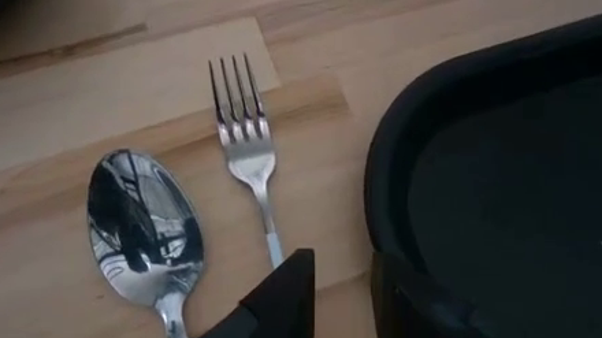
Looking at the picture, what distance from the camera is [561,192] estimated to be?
0.197 metres

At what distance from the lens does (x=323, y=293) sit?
0.587ft

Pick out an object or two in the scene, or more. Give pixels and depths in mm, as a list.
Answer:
- spoon [147,238]: 168 mm

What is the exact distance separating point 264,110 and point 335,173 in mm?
44

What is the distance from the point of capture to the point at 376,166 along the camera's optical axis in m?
0.175

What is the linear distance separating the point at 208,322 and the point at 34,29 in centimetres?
15.9

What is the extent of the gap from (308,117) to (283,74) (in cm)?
2.5

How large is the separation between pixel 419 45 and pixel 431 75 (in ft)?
0.124

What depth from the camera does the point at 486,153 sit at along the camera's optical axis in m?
0.201

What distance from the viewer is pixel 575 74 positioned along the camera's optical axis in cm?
21.5

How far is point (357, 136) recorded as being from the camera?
8.02 inches

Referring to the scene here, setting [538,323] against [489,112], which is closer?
[538,323]

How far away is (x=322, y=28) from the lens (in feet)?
0.729

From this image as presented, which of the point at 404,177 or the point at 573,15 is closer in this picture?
the point at 404,177

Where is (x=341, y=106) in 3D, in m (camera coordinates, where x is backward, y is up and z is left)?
(-0.208, 0.029, -0.019)

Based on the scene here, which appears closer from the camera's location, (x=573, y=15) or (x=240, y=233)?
(x=240, y=233)

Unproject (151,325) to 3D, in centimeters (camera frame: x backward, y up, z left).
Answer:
(-17.1, -6.1, 5.9)

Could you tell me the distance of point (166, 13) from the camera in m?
0.220
